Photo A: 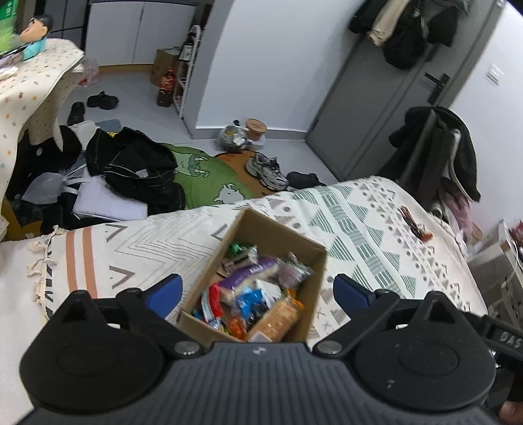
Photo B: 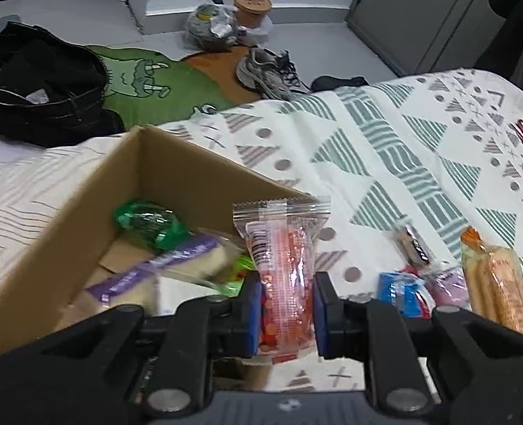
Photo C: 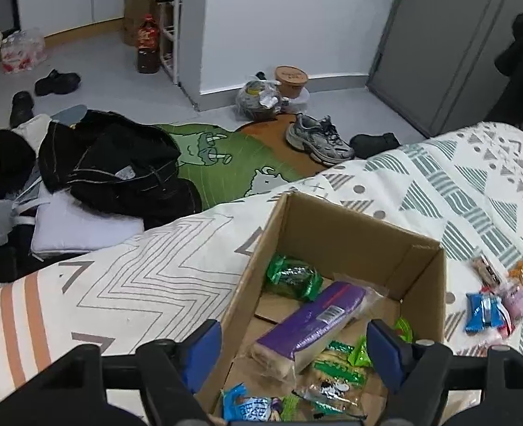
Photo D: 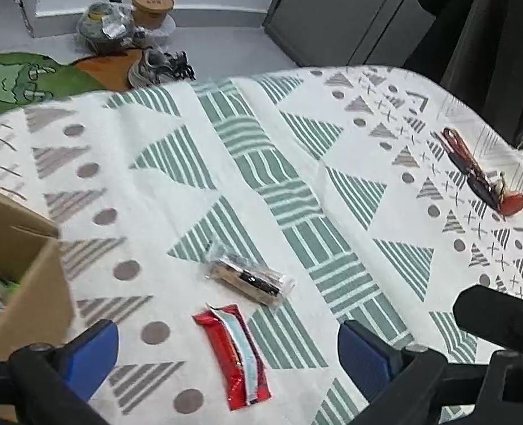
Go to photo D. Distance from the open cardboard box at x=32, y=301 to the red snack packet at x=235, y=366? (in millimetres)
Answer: about 135 mm
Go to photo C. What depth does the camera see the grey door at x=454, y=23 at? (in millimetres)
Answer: about 1150 mm
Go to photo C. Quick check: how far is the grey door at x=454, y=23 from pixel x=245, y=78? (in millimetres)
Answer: about 921 mm
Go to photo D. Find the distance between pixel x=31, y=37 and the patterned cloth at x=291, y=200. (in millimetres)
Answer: about 1147 mm
